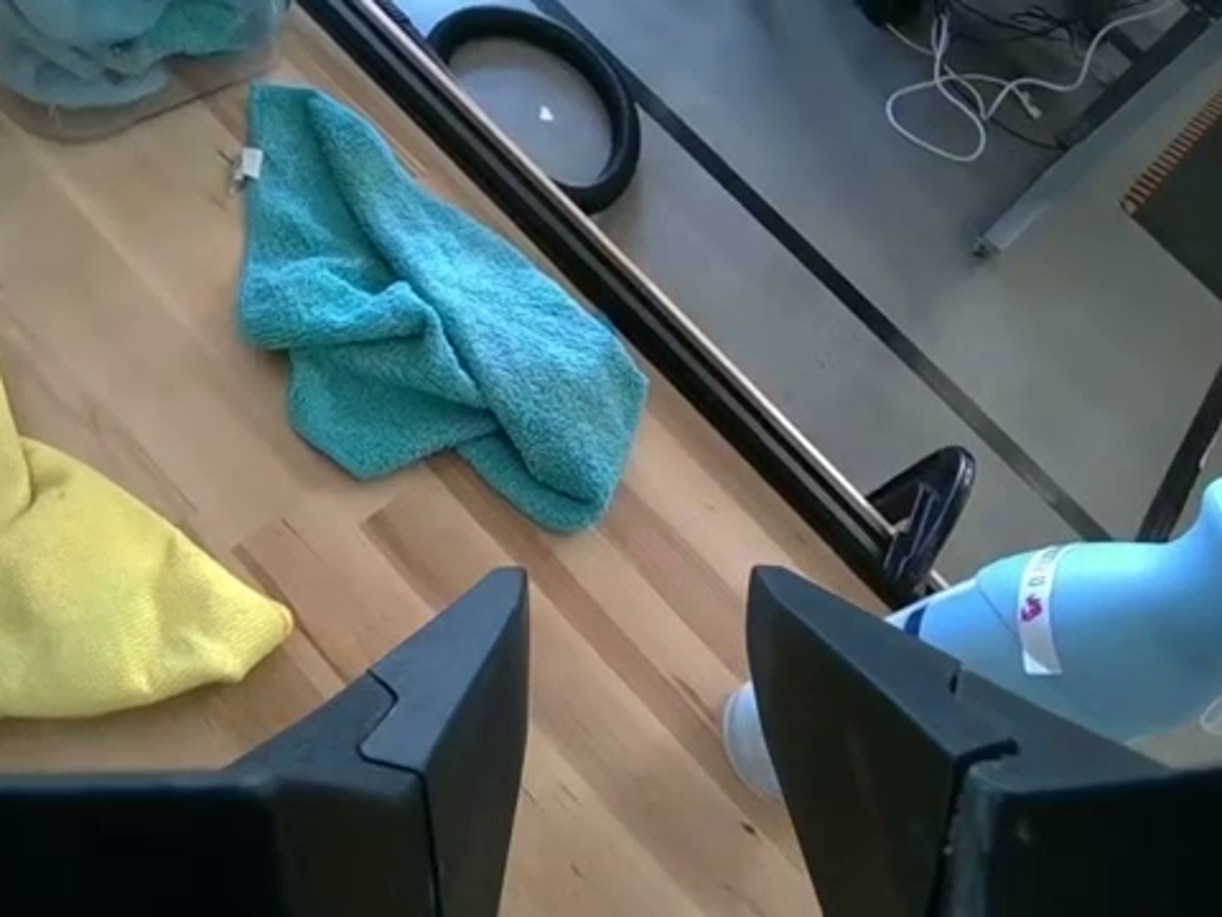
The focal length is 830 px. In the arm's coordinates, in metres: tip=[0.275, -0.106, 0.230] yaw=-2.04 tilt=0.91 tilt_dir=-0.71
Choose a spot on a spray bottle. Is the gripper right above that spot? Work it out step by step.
Spray bottle: pixel (1131, 612)
Spot straight below the gripper: (407, 810)
Offset right in the picture ≈ 0.155 m
Offset up in the picture ≈ 0.032 m
Picture right, in the arm's axes = (cos(yaw), sin(yaw)) = (cos(-2.04), sin(-2.04)) = (-0.452, -0.892)
Picture up, in the arm's axes = (-sin(yaw), cos(yaw)) = (0.892, -0.452)
Move = offset right × picture right + offset up × picture up = 0.155 × (-0.452, -0.892) + 0.032 × (0.892, -0.452) = (-0.042, -0.153) m
Target = tip + move = (0.275, -0.106) + (-0.042, -0.153) = (0.233, -0.259) m
Length of the move = √((-0.042)² + (-0.153)²) = 0.159 m
Lined up (within 0.02 m)? 0.159 ≥ 0.02, so no
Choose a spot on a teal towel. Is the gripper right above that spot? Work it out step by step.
Teal towel: pixel (431, 322)
Spot straight below the gripper: (407, 810)
Offset right in the picture ≈ -0.016 m (as if seen from straight overhead; perspective puts the point's pixel right of the landing spot)
Offset up in the picture ≈ 0.195 m
Picture right, in the arm's axes = (cos(yaw), sin(yaw)) = (cos(-2.04), sin(-2.04)) = (-0.452, -0.892)
Picture up, in the arm's axes = (-sin(yaw), cos(yaw)) = (0.892, -0.452)
Move = offset right × picture right + offset up × picture up = -0.016 × (-0.452, -0.892) + 0.195 × (0.892, -0.452) = (0.181, -0.074) m
Target = tip + move = (0.275, -0.106) + (0.181, -0.074) = (0.456, -0.180) m
Length of the move = √(0.181² + (-0.074)²) = 0.196 m
Lined up (within 0.02 m)? 0.196 ≥ 0.02, so no
